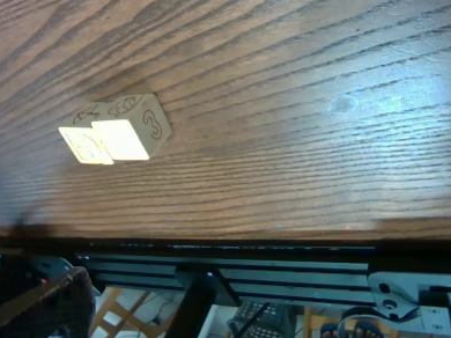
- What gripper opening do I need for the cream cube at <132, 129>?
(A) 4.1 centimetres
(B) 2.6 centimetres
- (A)
